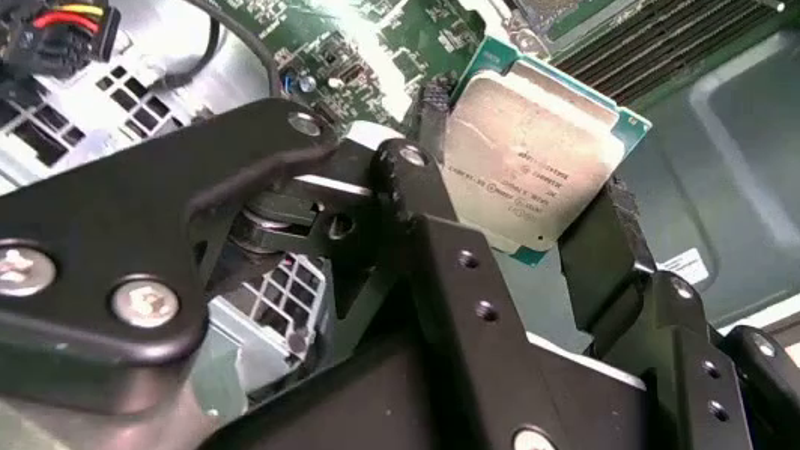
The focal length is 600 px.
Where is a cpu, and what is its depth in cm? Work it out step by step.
Position in the image: (524, 176)
Endpoints: (447, 113), (594, 196)
Size in the image = sqrt((594 - 447)^2 + (196 - 113)^2) = 169 px
Actual size ≈ 4.3 cm
Depth = focal length * actual size / size in the image = 600 * 4.3 / 169 = 15.3 cm
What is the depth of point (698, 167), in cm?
25.2
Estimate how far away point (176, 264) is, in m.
0.068
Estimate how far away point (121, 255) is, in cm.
6.6
